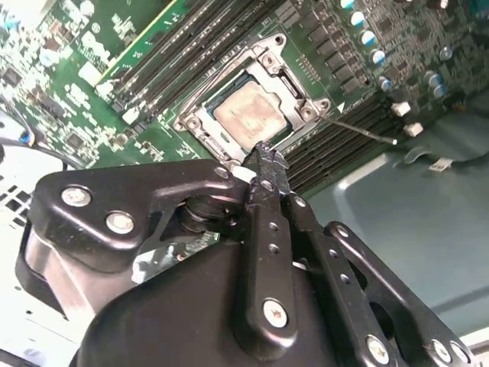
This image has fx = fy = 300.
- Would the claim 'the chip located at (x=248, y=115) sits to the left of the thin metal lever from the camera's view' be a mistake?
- no
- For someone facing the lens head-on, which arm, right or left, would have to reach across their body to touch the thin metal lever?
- right
